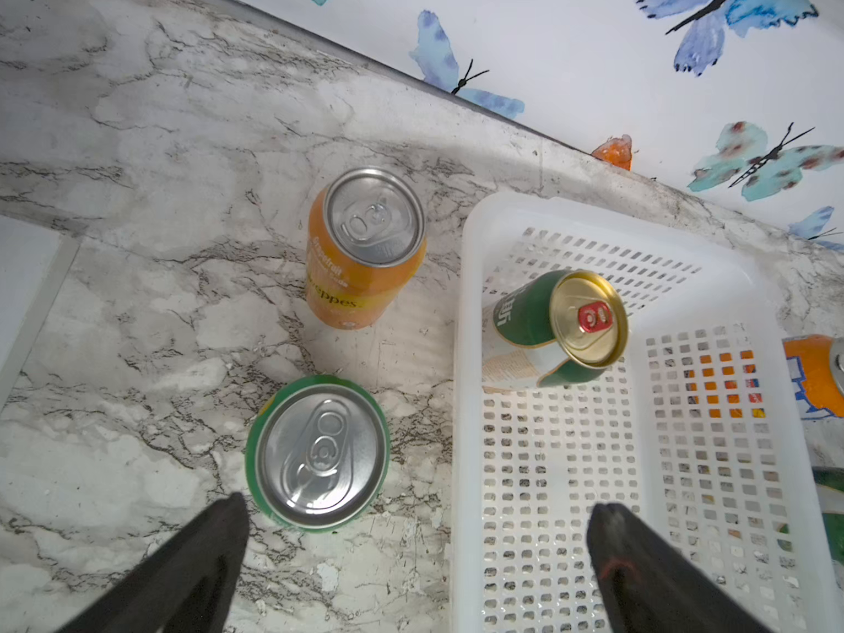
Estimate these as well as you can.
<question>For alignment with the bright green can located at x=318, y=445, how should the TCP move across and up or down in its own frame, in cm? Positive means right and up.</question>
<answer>-4.2, -3.2</answer>
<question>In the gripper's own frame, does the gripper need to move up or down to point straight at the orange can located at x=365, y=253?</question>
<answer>up</answer>
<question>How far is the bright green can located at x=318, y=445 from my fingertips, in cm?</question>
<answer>7.6</answer>
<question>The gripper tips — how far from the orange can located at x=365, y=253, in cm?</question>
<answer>12.0</answer>
